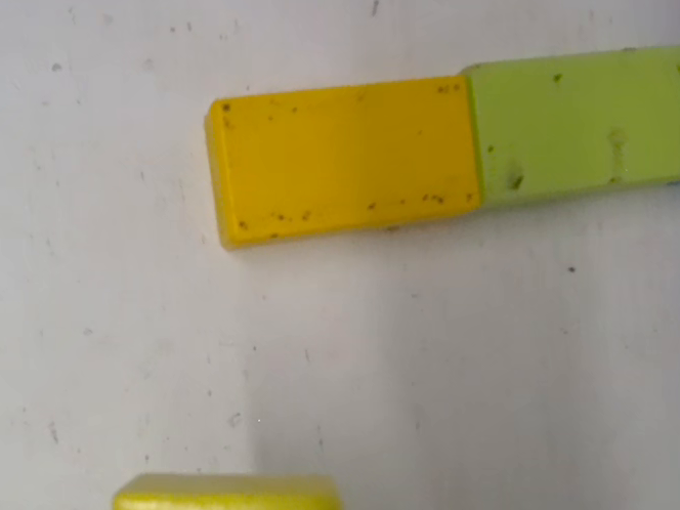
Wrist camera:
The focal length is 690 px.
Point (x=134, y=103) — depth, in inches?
6.2 in, roughly.
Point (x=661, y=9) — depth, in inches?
8.4 in, roughly.
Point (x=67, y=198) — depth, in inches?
5.9 in, roughly.
